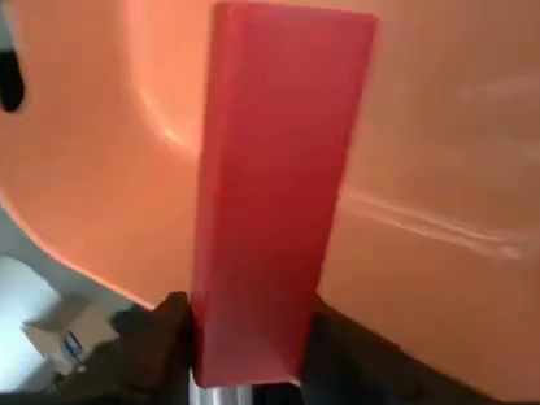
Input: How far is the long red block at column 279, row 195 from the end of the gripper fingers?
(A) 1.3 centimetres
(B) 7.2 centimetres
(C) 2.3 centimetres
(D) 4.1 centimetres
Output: D
